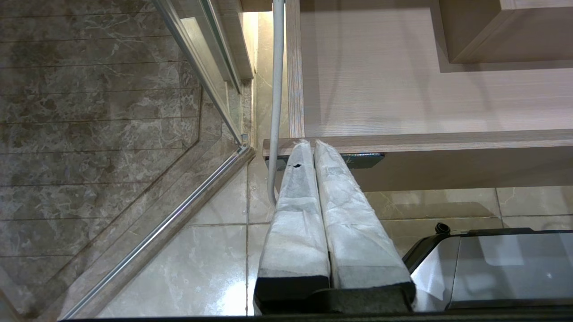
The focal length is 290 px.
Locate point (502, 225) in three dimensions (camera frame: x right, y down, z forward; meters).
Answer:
(0.482, 0.136, 0.629)

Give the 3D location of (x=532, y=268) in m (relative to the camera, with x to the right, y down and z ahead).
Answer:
(0.344, 0.146, 0.395)

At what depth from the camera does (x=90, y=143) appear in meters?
0.648

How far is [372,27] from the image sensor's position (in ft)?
1.542

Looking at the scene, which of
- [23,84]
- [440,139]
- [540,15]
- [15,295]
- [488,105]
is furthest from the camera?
[23,84]

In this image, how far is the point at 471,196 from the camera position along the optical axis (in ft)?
2.116

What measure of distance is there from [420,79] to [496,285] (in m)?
0.315

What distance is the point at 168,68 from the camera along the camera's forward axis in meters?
0.703

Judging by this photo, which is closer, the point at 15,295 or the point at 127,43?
the point at 15,295

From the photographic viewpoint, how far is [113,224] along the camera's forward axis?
0.603 meters

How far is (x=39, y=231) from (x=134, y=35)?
1.635ft

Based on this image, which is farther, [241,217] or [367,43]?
[241,217]

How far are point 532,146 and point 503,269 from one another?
0.796 ft

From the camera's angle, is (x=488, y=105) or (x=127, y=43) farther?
(x=127, y=43)

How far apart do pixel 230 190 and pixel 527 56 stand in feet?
1.903

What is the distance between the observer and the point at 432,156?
0.253 metres

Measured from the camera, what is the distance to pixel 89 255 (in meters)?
0.591

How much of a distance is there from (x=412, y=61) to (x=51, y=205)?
757 millimetres

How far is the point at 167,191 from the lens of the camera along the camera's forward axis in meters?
0.619

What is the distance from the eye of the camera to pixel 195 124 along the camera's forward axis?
2.181ft

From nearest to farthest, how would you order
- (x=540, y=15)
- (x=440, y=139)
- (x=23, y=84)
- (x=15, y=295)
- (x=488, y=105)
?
(x=440, y=139), (x=540, y=15), (x=488, y=105), (x=15, y=295), (x=23, y=84)

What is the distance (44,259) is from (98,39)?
523 mm

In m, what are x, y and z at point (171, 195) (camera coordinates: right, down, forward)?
(-0.237, 0.068, 0.613)
